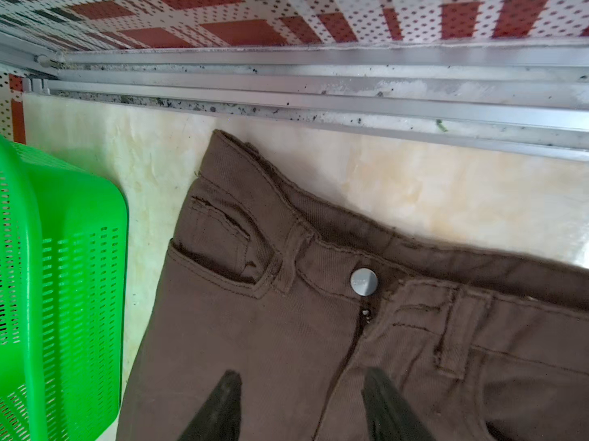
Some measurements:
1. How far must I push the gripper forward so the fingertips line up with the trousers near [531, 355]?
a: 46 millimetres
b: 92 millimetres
a
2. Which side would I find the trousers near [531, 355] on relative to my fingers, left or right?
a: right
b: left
a
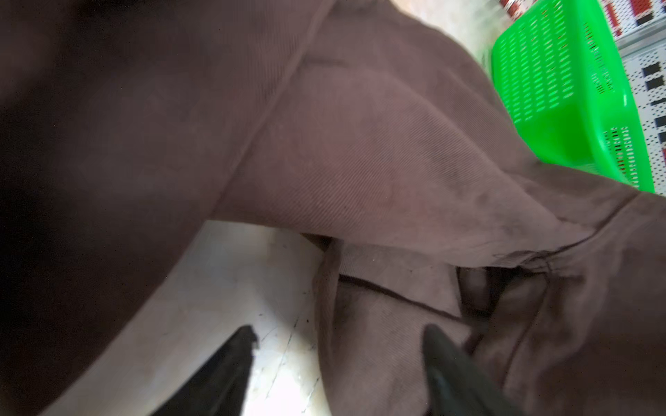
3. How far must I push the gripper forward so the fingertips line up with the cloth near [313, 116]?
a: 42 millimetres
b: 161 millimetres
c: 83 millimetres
a
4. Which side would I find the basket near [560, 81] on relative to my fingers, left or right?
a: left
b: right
b
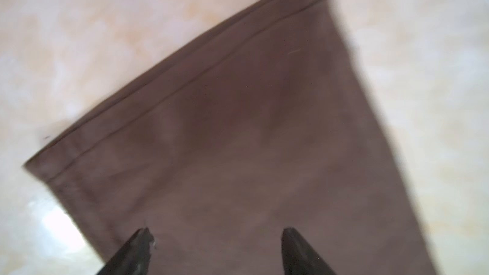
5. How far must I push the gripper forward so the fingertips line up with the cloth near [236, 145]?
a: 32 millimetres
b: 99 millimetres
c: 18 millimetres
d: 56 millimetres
d
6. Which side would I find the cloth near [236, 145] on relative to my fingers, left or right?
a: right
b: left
a
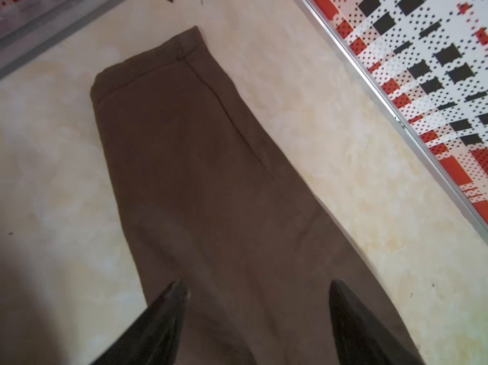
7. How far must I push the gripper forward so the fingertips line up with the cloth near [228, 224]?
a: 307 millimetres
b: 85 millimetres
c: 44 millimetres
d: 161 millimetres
b
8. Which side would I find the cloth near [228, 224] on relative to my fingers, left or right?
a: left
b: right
a
